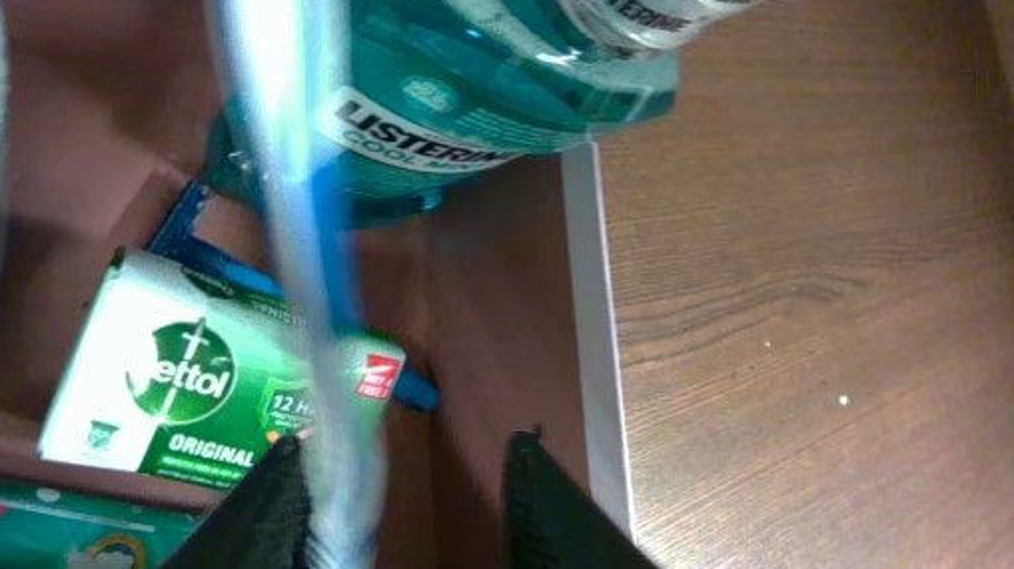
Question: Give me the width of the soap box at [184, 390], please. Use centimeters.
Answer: Roughly 6.5cm.

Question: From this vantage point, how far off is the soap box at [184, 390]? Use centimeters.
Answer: Roughly 17.1cm.

